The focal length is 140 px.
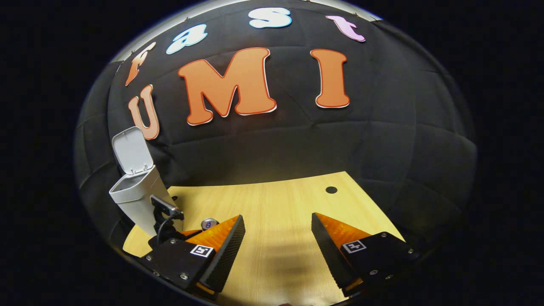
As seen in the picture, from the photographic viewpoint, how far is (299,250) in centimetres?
31.3

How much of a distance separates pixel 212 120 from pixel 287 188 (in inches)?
18.73

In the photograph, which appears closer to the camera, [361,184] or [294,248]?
[294,248]

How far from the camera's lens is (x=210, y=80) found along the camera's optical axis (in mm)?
408

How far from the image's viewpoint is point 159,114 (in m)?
0.455

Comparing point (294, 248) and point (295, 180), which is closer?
point (294, 248)

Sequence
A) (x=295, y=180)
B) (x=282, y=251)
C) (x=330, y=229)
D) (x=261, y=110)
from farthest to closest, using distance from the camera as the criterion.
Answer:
(x=295, y=180) → (x=261, y=110) → (x=282, y=251) → (x=330, y=229)

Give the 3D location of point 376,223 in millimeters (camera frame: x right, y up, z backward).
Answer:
(365, -267, -322)

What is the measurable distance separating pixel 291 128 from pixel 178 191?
0.773m

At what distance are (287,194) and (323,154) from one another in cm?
26.6

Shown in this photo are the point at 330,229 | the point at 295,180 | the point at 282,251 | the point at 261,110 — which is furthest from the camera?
the point at 295,180

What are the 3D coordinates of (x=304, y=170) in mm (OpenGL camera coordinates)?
(156, -76, -654)

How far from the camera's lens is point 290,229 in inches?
15.73

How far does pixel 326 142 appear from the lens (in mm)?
577

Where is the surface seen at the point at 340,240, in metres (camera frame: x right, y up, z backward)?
(0.052, -0.073, -0.077)

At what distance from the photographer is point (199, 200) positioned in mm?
595

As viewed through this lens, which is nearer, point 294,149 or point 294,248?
point 294,248

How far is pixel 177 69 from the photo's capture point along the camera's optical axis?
358 mm

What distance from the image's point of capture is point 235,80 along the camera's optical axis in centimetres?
41.9

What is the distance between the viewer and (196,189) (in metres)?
0.695

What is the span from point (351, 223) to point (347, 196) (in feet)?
0.511

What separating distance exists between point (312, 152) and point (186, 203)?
2.270 feet

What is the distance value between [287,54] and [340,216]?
705mm
